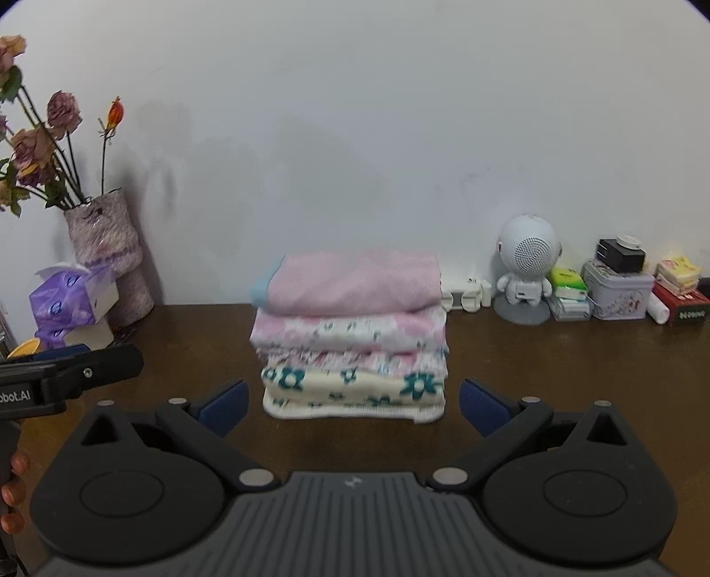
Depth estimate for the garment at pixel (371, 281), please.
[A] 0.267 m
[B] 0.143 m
A
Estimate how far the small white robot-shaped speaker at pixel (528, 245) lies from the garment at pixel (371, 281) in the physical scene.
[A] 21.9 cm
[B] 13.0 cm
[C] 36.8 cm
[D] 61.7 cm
A
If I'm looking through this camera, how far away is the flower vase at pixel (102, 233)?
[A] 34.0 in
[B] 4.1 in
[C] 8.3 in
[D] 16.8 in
D
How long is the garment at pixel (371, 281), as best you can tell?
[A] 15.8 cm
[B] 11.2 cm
A
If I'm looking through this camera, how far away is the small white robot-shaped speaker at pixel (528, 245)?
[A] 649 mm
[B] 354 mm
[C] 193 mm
B
